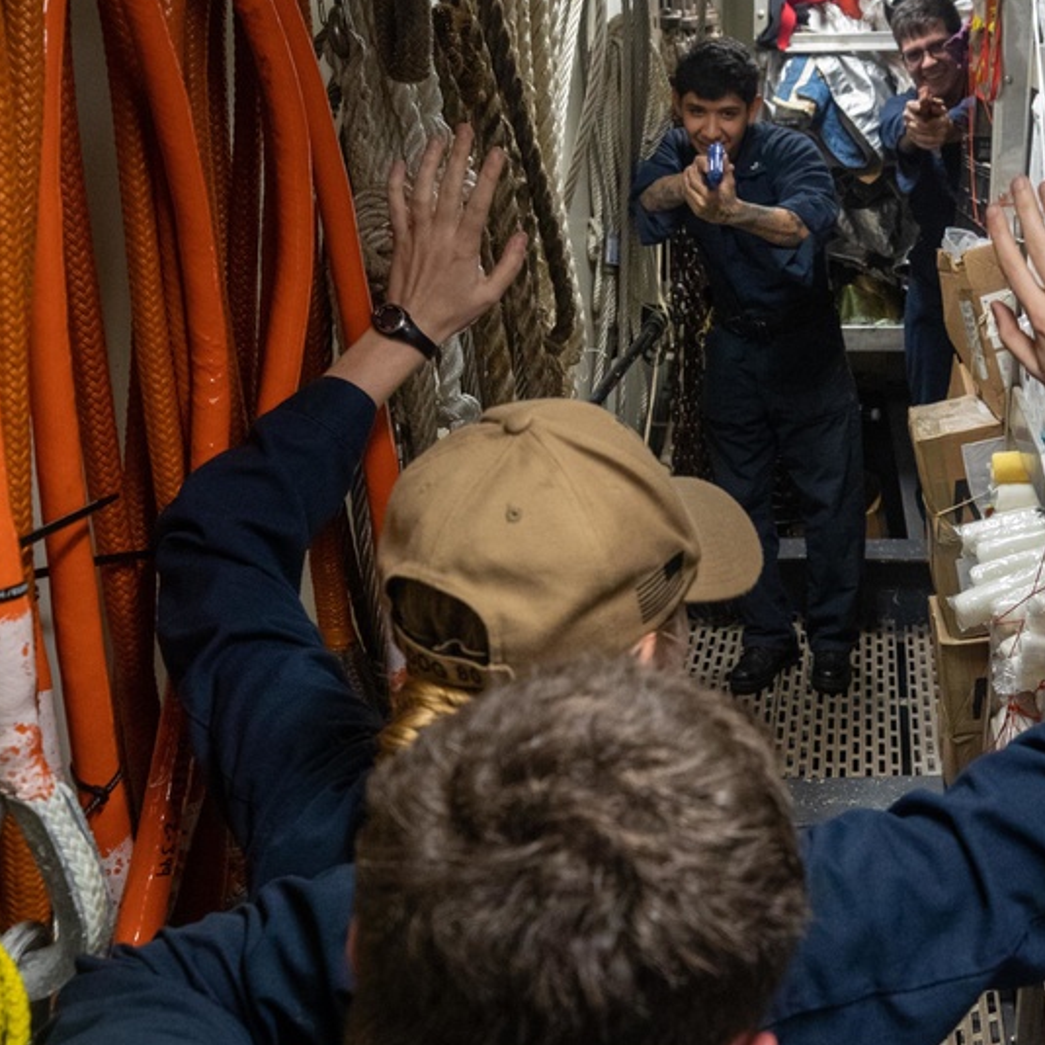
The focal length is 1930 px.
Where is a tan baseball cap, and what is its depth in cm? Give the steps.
Location: (551, 542)
Opposite edges: (379, 553), (754, 528)
Apparent span = √((754 − 379)² + (553 − 528)²) = 376 px
Real span ≈ 27.9 cm
Distance from the camera = focal length × real span ÷ apparent span = 1930 × 27.9 ÷ 376 = 143.2 cm
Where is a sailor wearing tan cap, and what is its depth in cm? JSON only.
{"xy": [510, 592], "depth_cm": 140.5}
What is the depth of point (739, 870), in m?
0.93
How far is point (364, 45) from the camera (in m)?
2.04
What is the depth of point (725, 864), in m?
0.93
